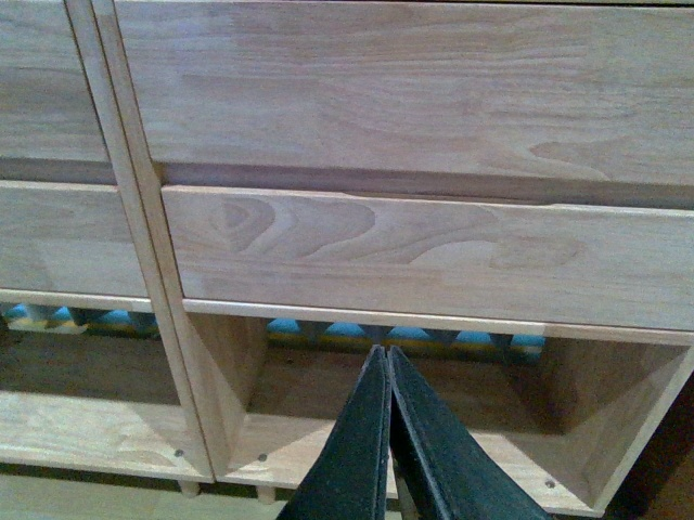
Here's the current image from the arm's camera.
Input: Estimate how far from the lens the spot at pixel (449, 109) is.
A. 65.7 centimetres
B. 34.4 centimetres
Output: B. 34.4 centimetres
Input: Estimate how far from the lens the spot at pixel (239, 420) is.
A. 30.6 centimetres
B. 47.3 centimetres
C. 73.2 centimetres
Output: C. 73.2 centimetres
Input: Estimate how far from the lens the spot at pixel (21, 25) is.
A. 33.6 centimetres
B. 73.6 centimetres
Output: A. 33.6 centimetres
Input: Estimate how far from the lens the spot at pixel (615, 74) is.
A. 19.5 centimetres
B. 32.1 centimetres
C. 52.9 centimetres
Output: B. 32.1 centimetres
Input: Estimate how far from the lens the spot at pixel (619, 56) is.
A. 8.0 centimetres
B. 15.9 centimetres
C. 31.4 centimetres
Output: C. 31.4 centimetres
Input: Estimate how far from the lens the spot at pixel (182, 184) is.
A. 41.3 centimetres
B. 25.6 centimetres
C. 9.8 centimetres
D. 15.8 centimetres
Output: A. 41.3 centimetres
